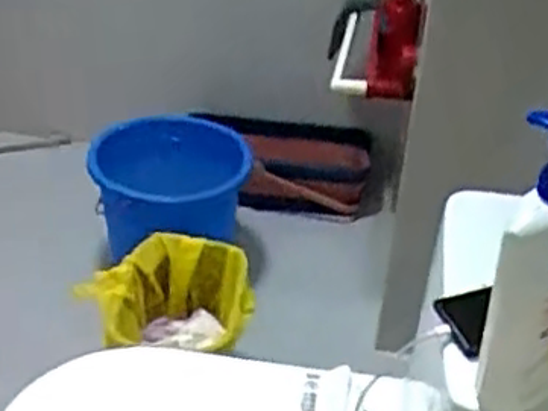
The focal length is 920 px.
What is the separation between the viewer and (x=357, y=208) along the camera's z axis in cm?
219.5

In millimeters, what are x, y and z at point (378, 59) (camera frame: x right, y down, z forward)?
(233, -324, 2030)

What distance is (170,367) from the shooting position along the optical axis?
1.26 metres

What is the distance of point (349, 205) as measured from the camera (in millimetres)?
2207

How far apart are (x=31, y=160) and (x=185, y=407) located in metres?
0.95

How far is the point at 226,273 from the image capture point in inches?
62.58

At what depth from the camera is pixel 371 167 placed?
212.9 cm

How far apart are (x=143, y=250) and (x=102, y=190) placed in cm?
22.0

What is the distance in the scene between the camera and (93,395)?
1.25m

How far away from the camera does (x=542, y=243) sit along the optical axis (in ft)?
2.35

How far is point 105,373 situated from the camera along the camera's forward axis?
4.104ft

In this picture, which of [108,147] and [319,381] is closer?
[319,381]

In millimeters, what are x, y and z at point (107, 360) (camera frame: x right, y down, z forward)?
(-225, 209, 1247)

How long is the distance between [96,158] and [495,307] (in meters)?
1.21

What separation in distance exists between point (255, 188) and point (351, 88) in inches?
16.52

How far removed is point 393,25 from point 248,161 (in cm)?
43.5

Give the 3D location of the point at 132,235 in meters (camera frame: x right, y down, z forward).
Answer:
(-0.304, 0.065, 1.988)

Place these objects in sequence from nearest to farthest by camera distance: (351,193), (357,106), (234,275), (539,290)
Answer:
(539,290), (234,275), (357,106), (351,193)

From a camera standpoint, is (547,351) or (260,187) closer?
(547,351)

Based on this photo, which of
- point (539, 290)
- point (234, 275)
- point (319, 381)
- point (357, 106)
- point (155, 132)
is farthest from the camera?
point (357, 106)

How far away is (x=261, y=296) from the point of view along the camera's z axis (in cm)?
219.8

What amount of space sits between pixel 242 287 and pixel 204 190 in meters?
0.34

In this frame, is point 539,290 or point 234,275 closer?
point 539,290
